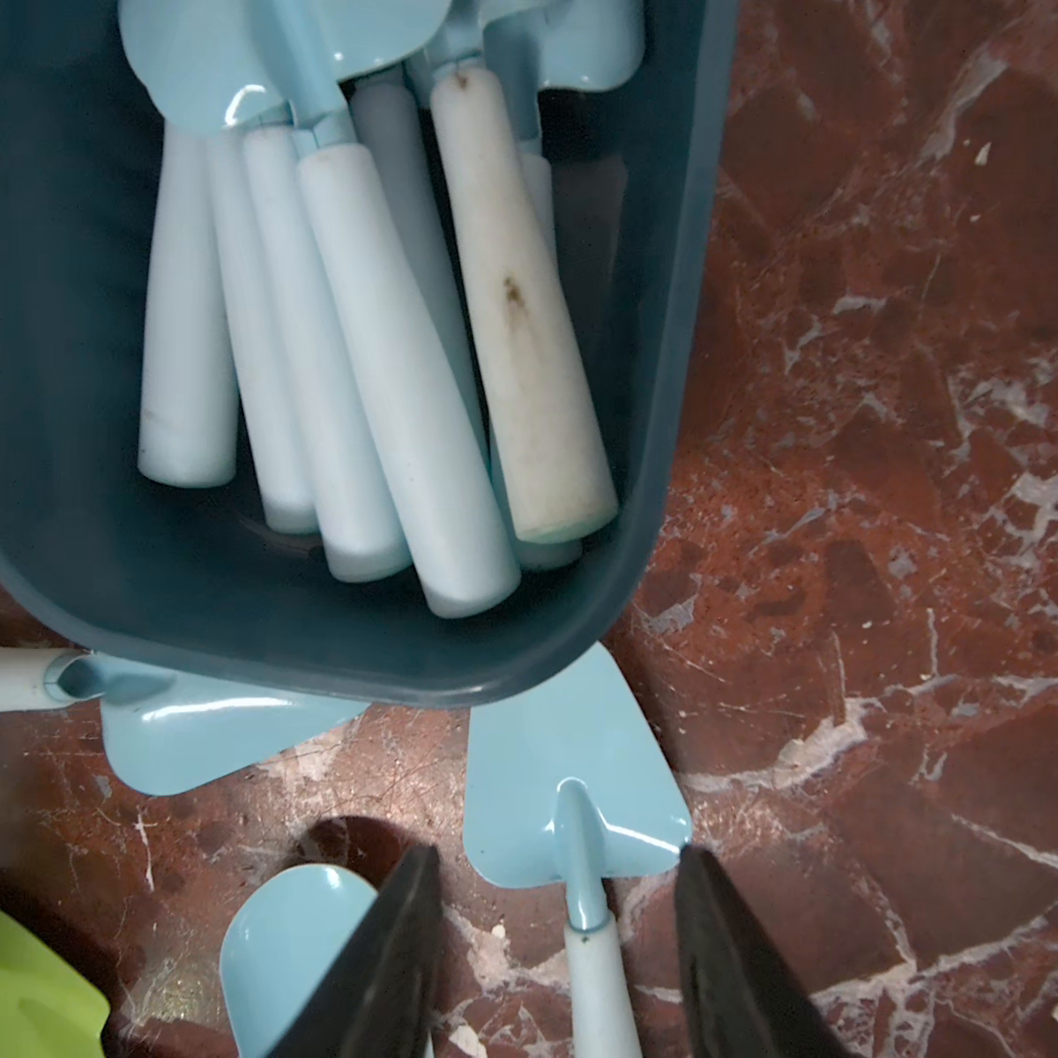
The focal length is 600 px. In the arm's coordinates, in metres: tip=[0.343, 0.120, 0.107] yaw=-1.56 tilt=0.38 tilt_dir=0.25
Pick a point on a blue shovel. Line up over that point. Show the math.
Blue shovel: at (576, 802)
Where the gripper would land: (586, 682)
Gap right in the picture ~ -0.004 m
Gap up in the picture ~ -0.042 m
Picture right, in the arm's axes = (cos(yaw), sin(yaw)) = (cos(-1.56), sin(-1.56)) = (0.011, -1.000)
Picture up, in the arm's axes = (-sin(yaw), cos(yaw)) = (1.000, 0.011)
Move = gap right * picture right + gap up * picture up = -0.004 * (0.011, -1.000) + (-0.042) * (1.000, 0.011) = (-0.042, 0.004) m
Target = tip + move = (0.343, 0.120) + (-0.042, 0.004) = (0.301, 0.124) m
Length of the move = sqrt((-0.042)**2 + 0.004**2) = 0.042 m
Already lined up (within 0.02 m)? 0.042 >= 0.02, so no
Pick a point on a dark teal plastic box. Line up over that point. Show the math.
Dark teal plastic box: at (152, 570)
Where the gripper would land: (586, 682)
Gap right in the picture ~ -0.117 m
Gap up in the picture ~ 0.033 m
Picture right, in the arm's axes = (cos(yaw), sin(yaw)) = (cos(-1.56), sin(-1.56)) = (0.011, -1.000)
Picture up, in the arm's axes = (-sin(yaw), cos(yaw)) = (1.000, 0.011)
Move = gap right * picture right + gap up * picture up = -0.117 * (0.011, -1.000) + 0.033 * (1.000, 0.011) = (0.032, 0.117) m
Target = tip + move = (0.343, 0.120) + (0.032, 0.117) = (0.375, 0.237) m
Length of the move = sqrt(0.032**2 + 0.117**2) = 0.121 m
Already lined up (within 0.02 m)? 0.121 >= 0.02, so no
